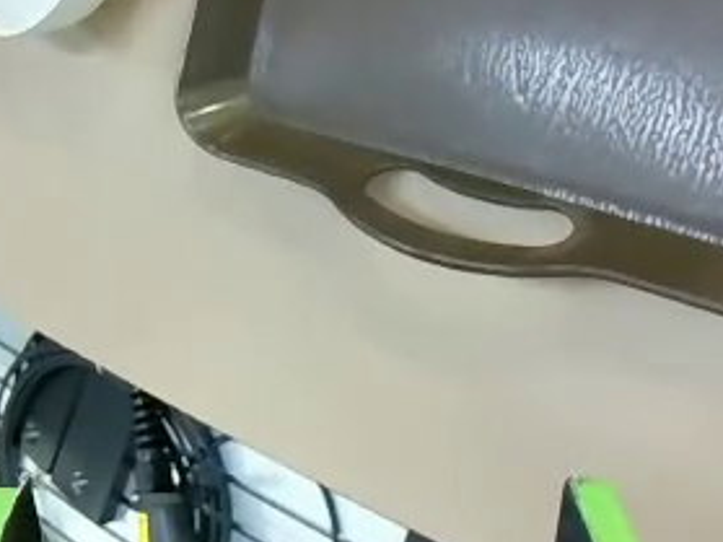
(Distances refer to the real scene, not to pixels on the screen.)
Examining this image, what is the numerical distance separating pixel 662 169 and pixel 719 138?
2.3 cm

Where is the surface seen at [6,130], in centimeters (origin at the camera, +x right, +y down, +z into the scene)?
(-20.2, -8.0, 50.5)

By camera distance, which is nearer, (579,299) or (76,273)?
(579,299)

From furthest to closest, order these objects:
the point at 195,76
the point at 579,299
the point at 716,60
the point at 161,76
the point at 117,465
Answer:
1. the point at 117,465
2. the point at 161,76
3. the point at 195,76
4. the point at 579,299
5. the point at 716,60

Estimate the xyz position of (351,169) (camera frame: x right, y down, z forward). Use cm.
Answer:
(-0.4, -4.0, 36.9)

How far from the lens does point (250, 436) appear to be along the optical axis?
41.2cm

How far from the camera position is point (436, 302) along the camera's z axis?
14.36 inches

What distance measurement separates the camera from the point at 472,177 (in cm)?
35.6

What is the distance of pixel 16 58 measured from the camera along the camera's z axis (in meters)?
0.500

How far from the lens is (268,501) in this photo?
59.2 centimetres

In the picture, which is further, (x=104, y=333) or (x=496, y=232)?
(x=104, y=333)

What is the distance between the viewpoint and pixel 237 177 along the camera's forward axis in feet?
1.366

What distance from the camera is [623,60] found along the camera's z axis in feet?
1.059

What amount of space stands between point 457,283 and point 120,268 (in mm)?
182

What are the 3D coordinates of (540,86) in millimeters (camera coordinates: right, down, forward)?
(67, -68, 340)

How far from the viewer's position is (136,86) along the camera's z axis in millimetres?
448

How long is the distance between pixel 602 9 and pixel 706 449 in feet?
0.529

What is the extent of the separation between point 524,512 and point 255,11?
0.242m

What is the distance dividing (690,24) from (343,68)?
0.146 m

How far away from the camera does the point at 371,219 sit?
1.122ft

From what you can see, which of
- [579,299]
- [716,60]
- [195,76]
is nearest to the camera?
[716,60]

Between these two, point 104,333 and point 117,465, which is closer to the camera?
point 104,333

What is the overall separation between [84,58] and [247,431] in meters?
0.215
